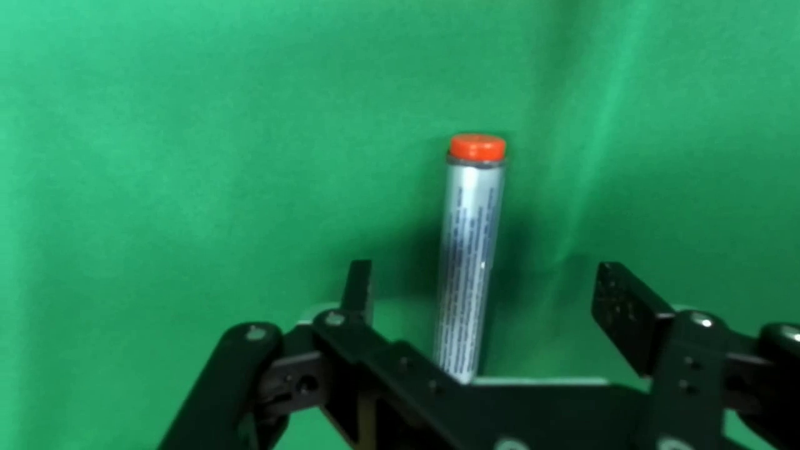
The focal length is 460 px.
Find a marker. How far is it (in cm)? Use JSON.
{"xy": [470, 250], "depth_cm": 14.7}
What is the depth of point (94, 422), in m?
0.19
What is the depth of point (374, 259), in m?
0.17
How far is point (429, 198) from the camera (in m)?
0.16
